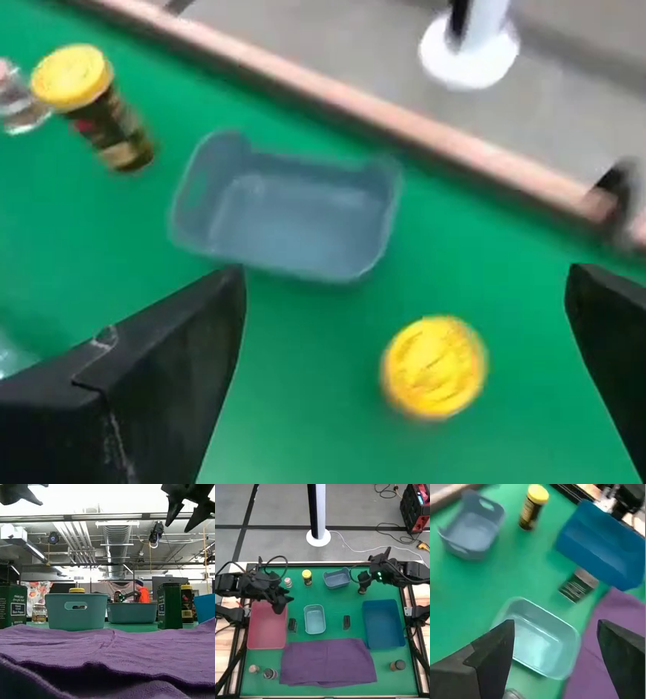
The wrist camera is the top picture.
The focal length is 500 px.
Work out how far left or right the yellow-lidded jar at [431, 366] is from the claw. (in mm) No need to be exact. The left/right gap between the gripper fingers and the yellow-lidded jar at [431, 366] measures 21 millimetres to the right.
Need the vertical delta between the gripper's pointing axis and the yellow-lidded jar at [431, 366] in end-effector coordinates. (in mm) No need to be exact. Aligning the fingers with the yellow-lidded jar at [431, 366], as seen in the wrist camera, takes a vertical move of 118 millimetres down.
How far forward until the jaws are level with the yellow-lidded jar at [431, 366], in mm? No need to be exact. Along where the gripper points, the separation between its tips and the yellow-lidded jar at [431, 366] is 123 millimetres.
